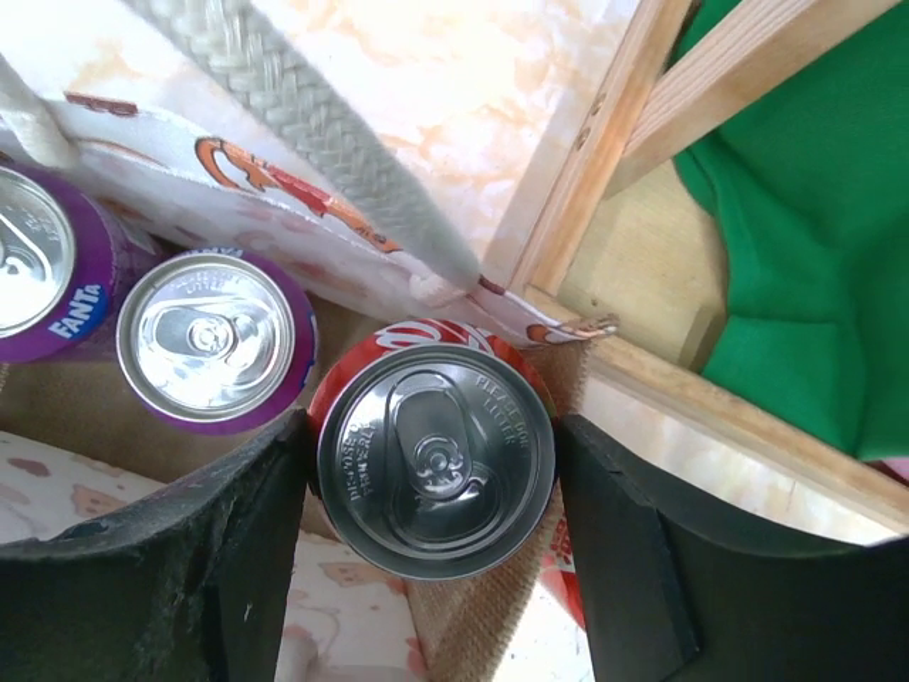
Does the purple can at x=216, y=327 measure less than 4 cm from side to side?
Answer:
no
